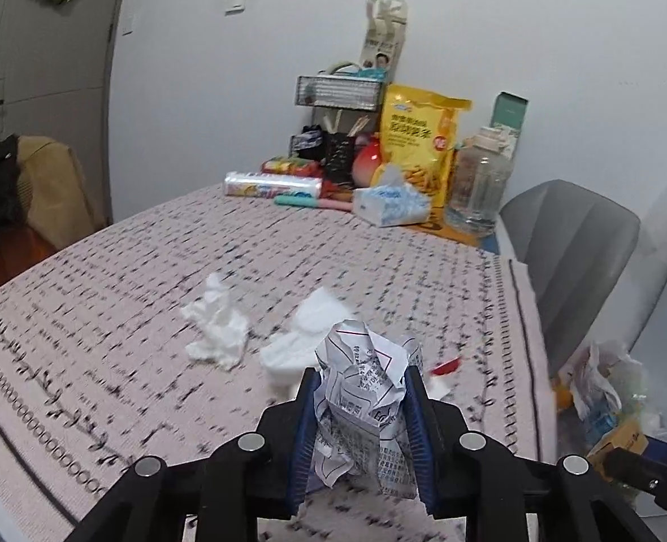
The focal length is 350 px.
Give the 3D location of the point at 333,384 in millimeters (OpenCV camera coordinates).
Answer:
(0, 37, 110)

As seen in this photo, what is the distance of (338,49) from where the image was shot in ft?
3.26

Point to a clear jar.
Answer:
(479,182)

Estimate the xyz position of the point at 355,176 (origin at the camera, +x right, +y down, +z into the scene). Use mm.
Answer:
(53, -243, 866)

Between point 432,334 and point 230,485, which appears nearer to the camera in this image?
point 230,485

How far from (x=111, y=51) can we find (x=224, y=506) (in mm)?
2066

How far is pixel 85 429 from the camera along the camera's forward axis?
0.20 metres

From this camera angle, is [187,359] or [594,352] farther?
[594,352]

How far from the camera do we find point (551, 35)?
28.34 inches

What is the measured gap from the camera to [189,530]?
0.498 ft

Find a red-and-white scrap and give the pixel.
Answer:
[445, 369]

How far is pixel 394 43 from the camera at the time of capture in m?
0.85

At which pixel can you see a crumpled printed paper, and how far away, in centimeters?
[363,408], 10.3 centimeters

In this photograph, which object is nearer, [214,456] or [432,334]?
[214,456]

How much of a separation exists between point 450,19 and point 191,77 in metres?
1.02

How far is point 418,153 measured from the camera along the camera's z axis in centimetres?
75.9

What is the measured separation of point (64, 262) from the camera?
0.40 meters

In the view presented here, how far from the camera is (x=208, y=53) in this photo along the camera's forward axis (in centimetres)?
114.4

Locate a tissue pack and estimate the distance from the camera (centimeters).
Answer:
[391,202], 62.2 centimeters

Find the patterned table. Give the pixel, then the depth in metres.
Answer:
[105, 324], 0.304 metres

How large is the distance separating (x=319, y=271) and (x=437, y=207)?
47.6cm

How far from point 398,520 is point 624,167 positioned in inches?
46.23
